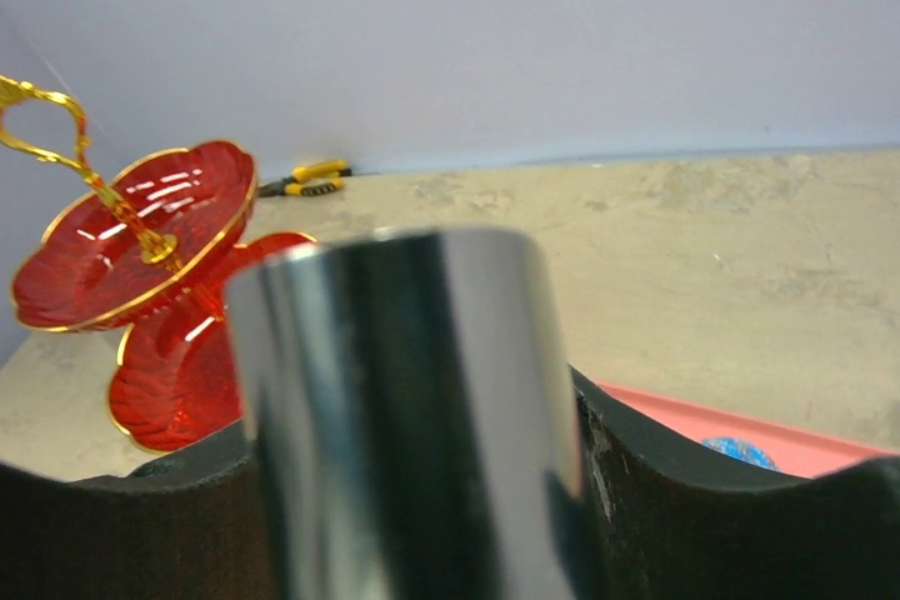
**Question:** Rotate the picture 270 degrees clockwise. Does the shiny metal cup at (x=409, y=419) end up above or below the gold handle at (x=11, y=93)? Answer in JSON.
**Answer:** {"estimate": "above"}

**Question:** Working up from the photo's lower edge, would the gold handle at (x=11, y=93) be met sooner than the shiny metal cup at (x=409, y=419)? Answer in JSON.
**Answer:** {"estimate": "no"}

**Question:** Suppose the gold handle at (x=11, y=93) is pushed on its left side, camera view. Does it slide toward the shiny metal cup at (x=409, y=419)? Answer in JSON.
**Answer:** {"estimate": "yes"}

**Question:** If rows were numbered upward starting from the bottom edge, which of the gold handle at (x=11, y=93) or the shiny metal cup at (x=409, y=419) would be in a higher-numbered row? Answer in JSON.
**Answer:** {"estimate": "the gold handle"}

